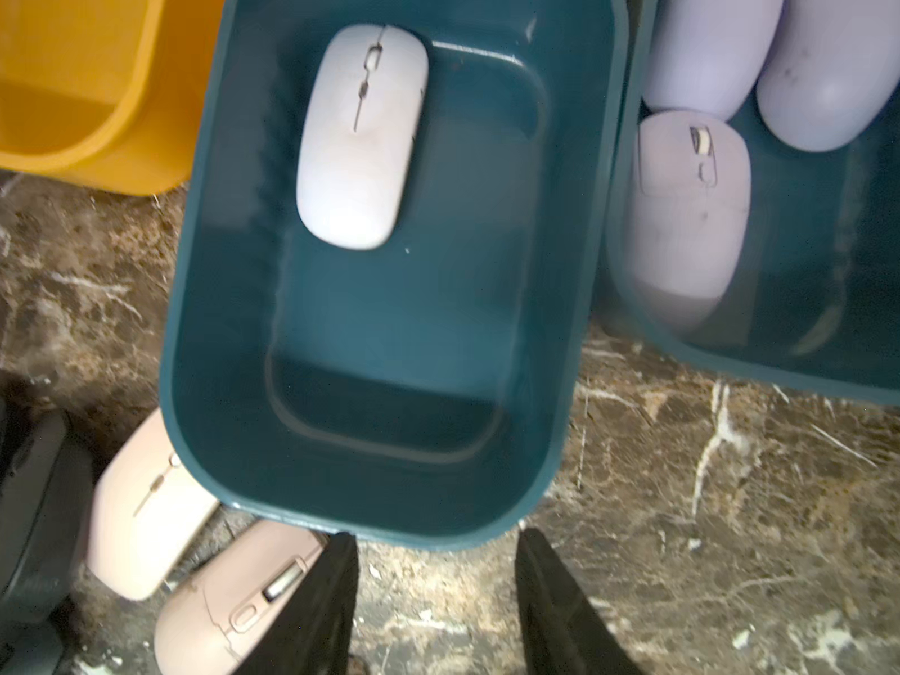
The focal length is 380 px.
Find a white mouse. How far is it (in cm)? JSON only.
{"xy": [365, 106], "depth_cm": 18.9}
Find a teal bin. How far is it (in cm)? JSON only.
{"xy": [368, 381], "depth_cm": 21.4}
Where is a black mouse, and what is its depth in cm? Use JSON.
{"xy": [35, 538], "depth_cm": 18.0}
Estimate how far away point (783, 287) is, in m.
0.207
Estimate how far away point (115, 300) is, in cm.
22.2
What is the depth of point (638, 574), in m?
0.210
